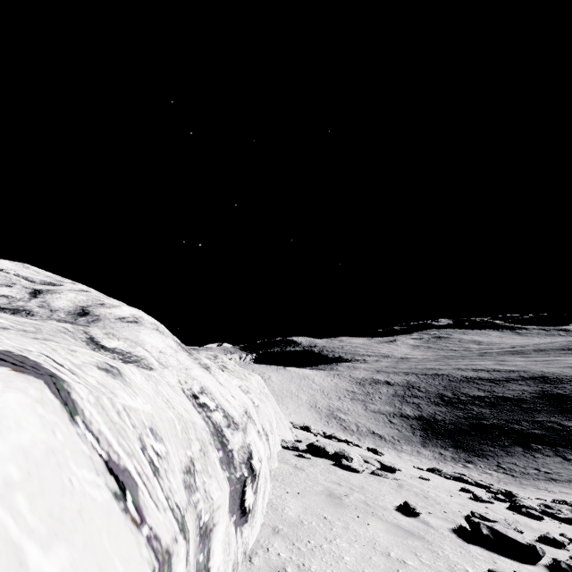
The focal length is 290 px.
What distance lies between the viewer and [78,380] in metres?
1.88

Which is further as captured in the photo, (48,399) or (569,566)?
(569,566)

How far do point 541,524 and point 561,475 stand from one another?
42629mm

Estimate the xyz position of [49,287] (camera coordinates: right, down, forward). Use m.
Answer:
(-4.80, 0.03, 5.81)

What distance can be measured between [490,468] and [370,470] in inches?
1813

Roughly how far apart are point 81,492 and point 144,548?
0.49m

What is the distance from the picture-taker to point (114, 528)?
4.34ft

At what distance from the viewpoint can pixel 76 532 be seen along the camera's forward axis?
3.59 ft

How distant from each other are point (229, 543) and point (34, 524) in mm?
3092

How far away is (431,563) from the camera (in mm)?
4555

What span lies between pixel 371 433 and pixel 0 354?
68.0 metres

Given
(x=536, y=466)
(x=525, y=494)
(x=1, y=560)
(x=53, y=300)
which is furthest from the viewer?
(x=536, y=466)

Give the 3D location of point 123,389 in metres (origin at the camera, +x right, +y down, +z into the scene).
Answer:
(-1.33, 0.85, 2.34)

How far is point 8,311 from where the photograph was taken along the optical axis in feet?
12.4

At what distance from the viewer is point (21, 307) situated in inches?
158

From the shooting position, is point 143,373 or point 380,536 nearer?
point 143,373

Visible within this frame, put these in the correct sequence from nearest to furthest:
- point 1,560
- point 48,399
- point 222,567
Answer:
point 1,560 → point 48,399 → point 222,567

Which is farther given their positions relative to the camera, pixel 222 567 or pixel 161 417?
pixel 222 567

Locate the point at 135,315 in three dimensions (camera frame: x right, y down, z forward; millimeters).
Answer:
(-2740, 545, 5203)

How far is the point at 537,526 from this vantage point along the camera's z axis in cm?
835

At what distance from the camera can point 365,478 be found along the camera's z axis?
961cm

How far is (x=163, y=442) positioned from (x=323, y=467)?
9150 mm

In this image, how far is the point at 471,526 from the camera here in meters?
6.23
